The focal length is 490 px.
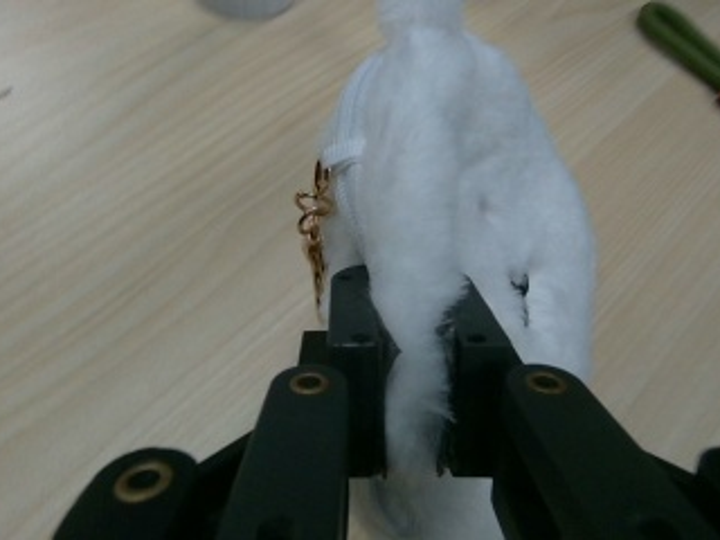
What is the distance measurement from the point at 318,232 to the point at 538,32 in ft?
0.64

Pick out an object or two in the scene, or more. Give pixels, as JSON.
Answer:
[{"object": "gold chain", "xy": [311, 232]}]

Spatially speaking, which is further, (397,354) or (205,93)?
(205,93)

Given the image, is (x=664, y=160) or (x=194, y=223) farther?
(x=664, y=160)

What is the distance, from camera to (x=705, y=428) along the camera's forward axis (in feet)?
0.60

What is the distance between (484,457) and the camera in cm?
8.2

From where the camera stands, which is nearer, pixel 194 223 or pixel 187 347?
pixel 187 347

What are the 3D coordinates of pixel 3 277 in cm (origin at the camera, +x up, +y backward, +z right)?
(-0.3, -18.4, -13.6)

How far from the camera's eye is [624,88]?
255 millimetres

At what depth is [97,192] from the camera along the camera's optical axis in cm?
20.3

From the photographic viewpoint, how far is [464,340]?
0.270 ft

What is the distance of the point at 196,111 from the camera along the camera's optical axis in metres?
0.23

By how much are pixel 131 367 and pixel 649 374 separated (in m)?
0.20

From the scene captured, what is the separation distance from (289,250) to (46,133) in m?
0.12

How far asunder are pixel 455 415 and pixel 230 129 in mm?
182

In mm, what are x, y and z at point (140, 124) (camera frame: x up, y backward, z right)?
(66, -220, -99)

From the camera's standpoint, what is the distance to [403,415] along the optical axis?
88 mm

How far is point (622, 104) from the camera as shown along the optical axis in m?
0.25
